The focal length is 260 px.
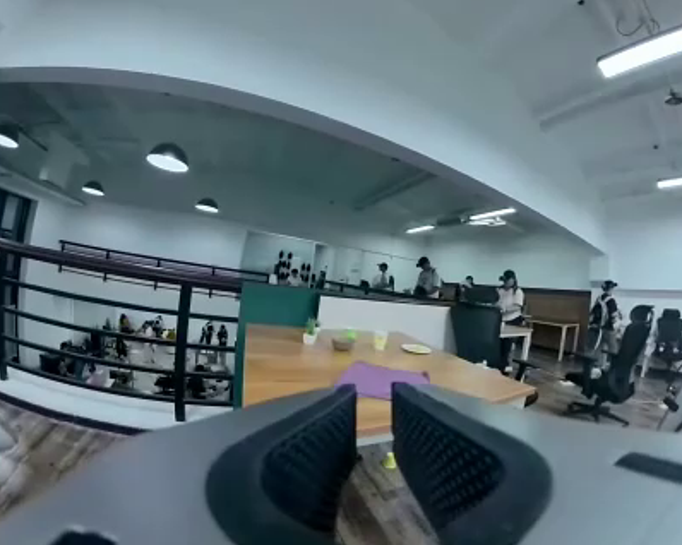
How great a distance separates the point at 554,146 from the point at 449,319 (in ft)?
10.432

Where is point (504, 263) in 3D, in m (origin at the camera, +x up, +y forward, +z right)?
(0.196, 5.379, 3.867)

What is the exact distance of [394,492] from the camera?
3.726 ft

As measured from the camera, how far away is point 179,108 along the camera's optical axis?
3.272 meters

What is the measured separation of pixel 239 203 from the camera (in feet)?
18.727

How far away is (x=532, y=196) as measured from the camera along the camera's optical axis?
2483 millimetres

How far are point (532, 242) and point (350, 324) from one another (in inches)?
216.53

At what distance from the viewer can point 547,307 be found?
456.8cm

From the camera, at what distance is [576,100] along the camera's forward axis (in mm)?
1980

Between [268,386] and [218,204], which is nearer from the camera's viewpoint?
[268,386]

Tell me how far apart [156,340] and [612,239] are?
261.84 inches

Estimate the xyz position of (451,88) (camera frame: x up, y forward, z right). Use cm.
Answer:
(182.1, 203.7, 104.7)

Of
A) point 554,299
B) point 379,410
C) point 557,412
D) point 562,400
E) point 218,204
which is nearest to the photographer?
point 379,410

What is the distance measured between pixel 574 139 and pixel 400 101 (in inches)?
120.37

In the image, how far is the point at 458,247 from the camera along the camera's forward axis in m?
5.827

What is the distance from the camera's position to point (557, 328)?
4.183 metres

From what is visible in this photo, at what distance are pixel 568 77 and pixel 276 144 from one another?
4.373 m

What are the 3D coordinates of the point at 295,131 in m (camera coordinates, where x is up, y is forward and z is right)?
(2.188, 3.699, -0.747)

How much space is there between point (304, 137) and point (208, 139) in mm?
1843

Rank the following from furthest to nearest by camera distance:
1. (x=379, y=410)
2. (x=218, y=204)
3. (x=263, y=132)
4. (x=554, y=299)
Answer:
(x=218, y=204) > (x=554, y=299) > (x=263, y=132) > (x=379, y=410)

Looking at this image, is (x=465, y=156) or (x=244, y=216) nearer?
(x=465, y=156)

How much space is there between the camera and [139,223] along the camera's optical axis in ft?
17.060
